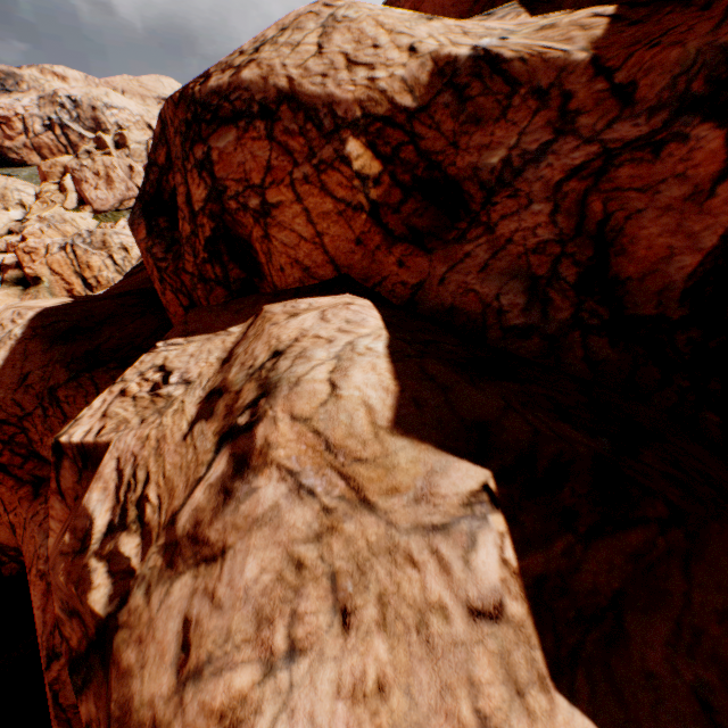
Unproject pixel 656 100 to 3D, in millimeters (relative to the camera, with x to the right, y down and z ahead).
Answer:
(5124, -4606, 6367)

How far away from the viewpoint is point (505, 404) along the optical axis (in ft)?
16.2

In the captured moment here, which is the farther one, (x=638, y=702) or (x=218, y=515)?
(x=218, y=515)

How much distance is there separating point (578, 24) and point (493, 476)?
31.3ft

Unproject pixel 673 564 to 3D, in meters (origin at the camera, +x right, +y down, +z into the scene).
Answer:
(3.18, 2.06, 3.73)

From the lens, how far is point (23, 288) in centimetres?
3747

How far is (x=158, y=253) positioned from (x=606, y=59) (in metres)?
13.0

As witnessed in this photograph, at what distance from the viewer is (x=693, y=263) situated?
605 cm

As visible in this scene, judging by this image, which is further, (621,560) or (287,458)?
(287,458)

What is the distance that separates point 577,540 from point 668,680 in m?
1.21

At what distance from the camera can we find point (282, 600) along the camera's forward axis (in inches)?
156

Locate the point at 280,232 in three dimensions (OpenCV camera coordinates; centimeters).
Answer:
(-209, -328, 909)

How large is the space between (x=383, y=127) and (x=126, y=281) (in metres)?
19.5

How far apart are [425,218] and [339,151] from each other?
2.46m

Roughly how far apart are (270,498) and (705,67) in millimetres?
9340

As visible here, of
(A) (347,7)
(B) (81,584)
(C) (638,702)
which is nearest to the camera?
(C) (638,702)

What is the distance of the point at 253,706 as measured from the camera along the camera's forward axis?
11.4 feet

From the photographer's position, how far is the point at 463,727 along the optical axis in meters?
3.17

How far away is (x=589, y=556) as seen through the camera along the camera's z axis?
3.80 metres

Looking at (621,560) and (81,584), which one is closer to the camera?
(621,560)

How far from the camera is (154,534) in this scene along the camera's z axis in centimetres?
523

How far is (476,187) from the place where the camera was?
26.3ft

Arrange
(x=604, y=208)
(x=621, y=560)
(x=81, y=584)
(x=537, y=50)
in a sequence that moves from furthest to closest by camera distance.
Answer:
(x=537, y=50) > (x=604, y=208) > (x=81, y=584) > (x=621, y=560)
